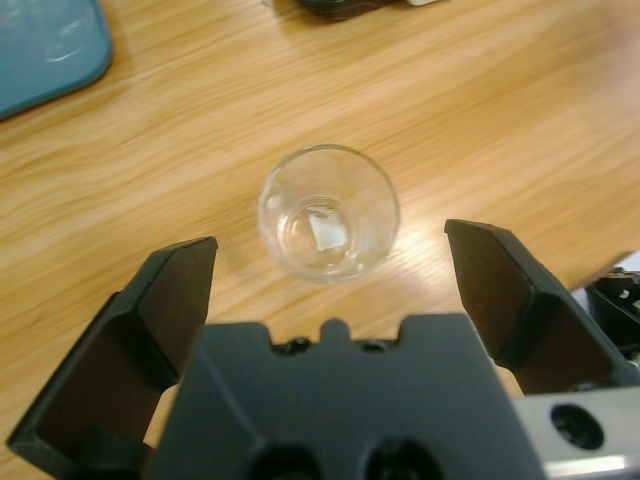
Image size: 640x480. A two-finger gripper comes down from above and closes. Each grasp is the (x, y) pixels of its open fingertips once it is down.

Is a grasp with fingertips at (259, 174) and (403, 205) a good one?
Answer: Yes

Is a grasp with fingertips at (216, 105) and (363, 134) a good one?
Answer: No

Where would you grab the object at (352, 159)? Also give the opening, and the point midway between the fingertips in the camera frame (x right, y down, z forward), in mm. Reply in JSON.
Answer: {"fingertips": [[251, 196], [399, 200]], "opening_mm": 89, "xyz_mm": [0, -36, 178]}

